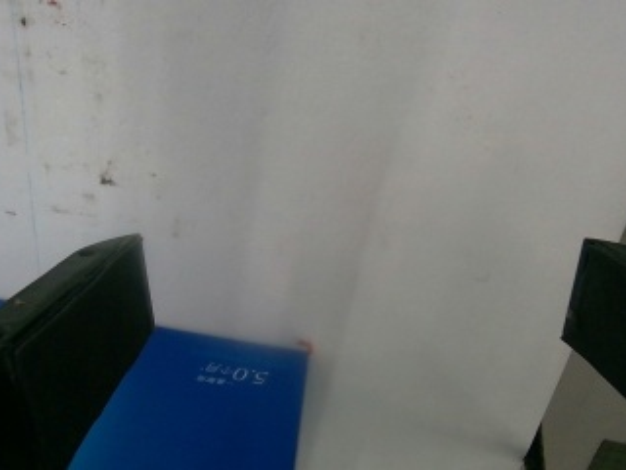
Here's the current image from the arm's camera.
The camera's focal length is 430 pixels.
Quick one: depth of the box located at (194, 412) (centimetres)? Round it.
Around 19cm
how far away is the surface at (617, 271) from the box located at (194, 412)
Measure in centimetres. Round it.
Around 17cm
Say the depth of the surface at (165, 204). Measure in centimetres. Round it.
Around 21cm
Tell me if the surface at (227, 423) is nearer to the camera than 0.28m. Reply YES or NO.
YES
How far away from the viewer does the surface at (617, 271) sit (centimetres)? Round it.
Around 8cm
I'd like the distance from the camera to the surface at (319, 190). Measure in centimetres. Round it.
Around 21cm
